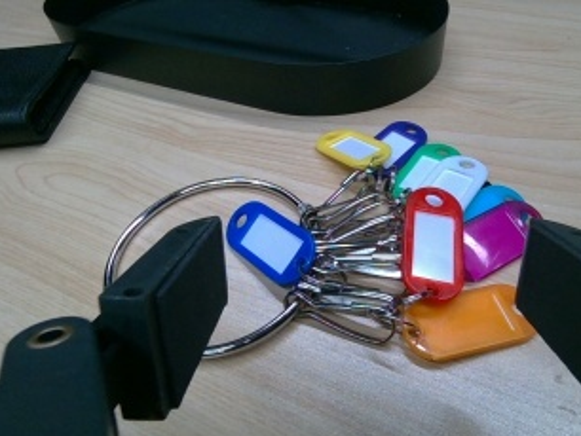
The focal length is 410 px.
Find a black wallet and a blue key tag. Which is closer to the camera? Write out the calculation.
Black wallet: at (6, 90), depth ≈ 22.6 cm
Blue key tag: at (274, 243), depth ≈ 15.2 cm
Depths: 15.2 < 22.6
Answer: blue key tag
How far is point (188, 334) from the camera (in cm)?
7.8
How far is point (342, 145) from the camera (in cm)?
19.6
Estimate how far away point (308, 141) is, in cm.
21.2
